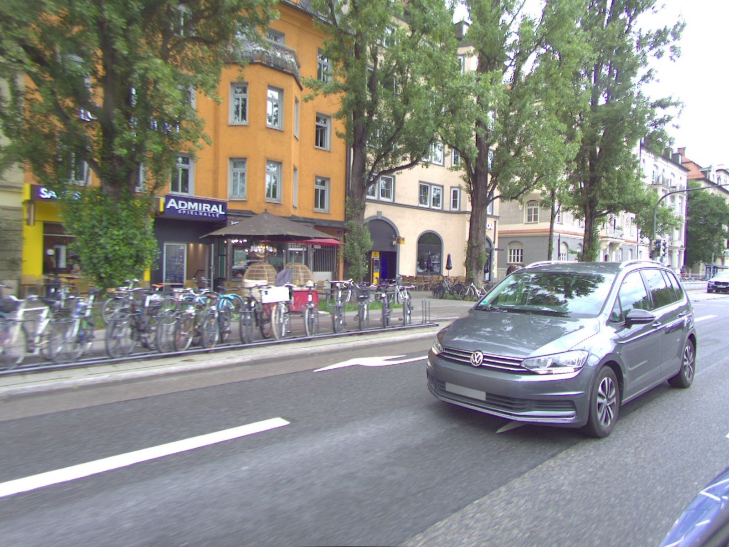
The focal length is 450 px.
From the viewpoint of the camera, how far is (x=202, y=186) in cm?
2010

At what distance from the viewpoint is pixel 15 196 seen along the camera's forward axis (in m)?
15.6

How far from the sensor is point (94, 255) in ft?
35.0

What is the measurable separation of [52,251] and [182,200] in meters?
4.99

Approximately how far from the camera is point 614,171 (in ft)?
87.6

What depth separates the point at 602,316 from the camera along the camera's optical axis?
4518 millimetres

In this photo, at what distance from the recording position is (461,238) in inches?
1249

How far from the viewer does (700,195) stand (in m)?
69.7

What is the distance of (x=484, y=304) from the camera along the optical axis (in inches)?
218

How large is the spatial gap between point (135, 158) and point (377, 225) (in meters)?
17.6

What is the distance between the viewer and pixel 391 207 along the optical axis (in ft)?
91.6

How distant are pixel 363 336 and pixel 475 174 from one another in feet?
48.3

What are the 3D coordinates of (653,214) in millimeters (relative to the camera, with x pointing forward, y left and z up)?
(25360, -15885, 3101)

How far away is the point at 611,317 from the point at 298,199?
20040 mm

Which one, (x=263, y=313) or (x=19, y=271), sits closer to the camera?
(x=263, y=313)

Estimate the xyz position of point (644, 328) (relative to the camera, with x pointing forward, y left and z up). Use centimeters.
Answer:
(483, -293, -56)

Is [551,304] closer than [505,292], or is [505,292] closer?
[551,304]

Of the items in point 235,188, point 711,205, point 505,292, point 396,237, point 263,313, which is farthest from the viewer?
point 711,205

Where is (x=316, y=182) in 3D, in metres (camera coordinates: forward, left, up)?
(25.13, 2.68, 4.91)

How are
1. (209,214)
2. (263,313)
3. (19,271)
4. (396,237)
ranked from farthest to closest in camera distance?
(396,237)
(209,214)
(19,271)
(263,313)

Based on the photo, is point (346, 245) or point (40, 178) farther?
point (346, 245)

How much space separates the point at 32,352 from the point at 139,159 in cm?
521

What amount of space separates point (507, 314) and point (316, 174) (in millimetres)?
20739
